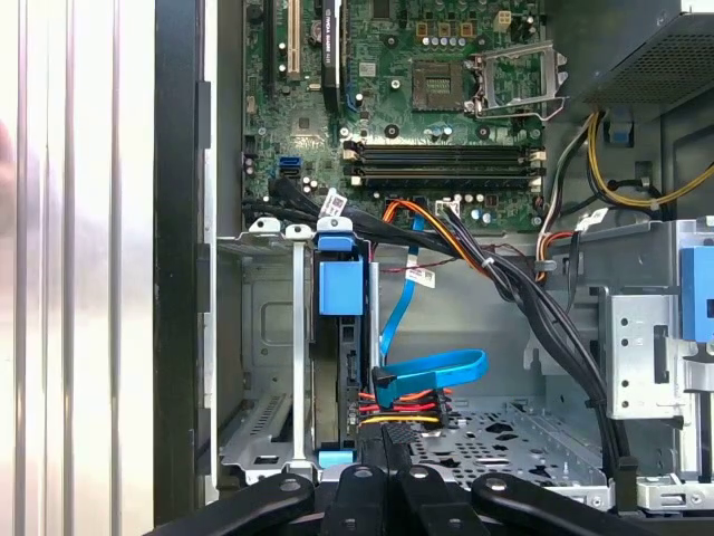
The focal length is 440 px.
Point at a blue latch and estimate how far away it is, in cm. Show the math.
Position in the image: (457, 367)
Endpoints: (375, 389), (487, 364)
Span in the image = sqrt((487 - 375)^2 + (389 - 364)^2) = 115 px
True span ≈ 5.3 cm
Distance = focal length * true span / span in the image = 440 * 5.3 / 115 = 20.3 cm
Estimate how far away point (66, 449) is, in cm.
36.7
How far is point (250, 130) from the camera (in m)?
0.356
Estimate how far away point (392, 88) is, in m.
0.360
